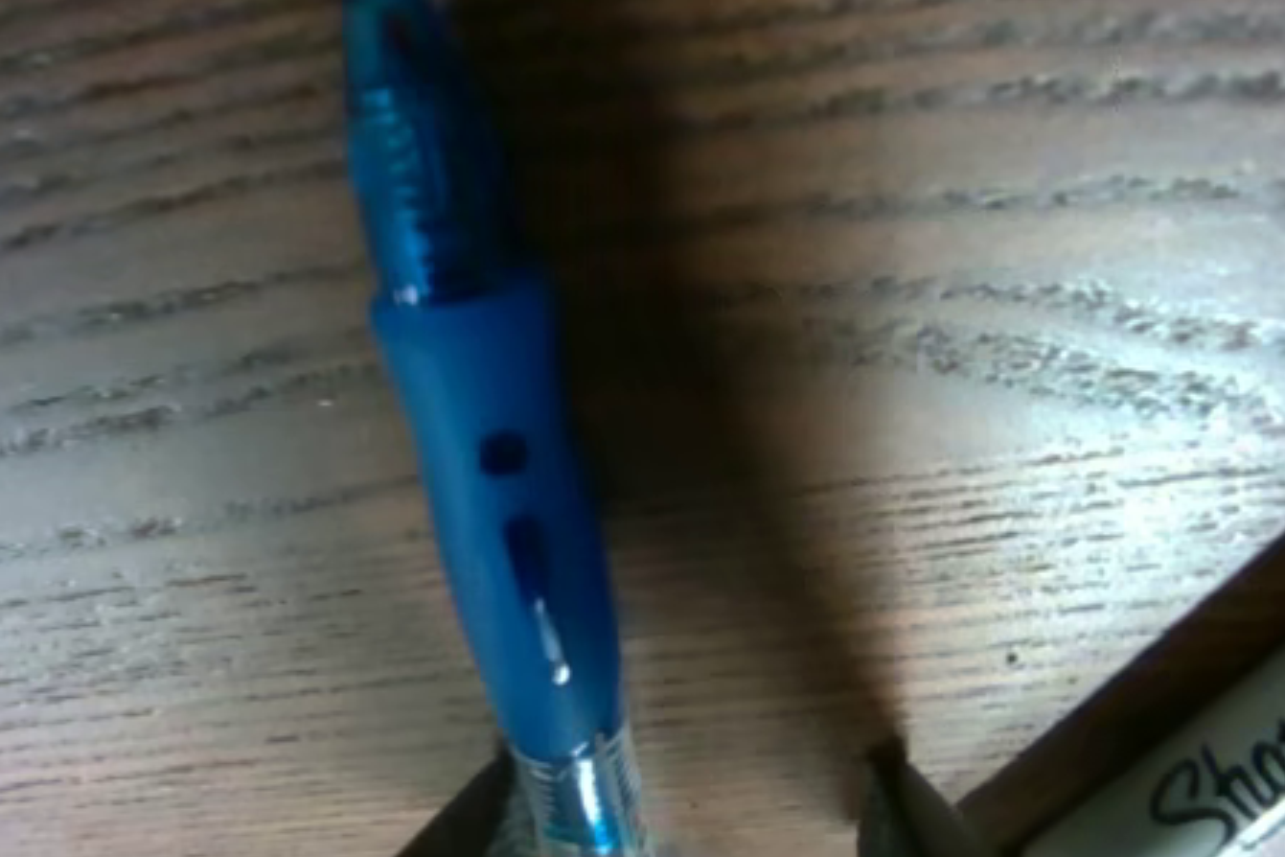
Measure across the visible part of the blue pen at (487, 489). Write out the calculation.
Real span ~ 1.1 cm
Edge pixels: (430, 504), (581, 466)
Span in pixels = sqrt((581 - 430)**2 + (504 - 466)**2) = 156 px
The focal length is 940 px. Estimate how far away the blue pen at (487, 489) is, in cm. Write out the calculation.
Depth = focal length * real span / span in pixels = 940 * 1.1 / 156 = 6.6 cm
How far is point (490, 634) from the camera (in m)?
0.074
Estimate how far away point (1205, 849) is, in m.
0.082
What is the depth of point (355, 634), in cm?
8.5
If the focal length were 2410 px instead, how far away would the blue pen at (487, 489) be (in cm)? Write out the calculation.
Depth = focal length * real span / span in pixels = 2410 * 1.1 / 156 = 17.0 cm
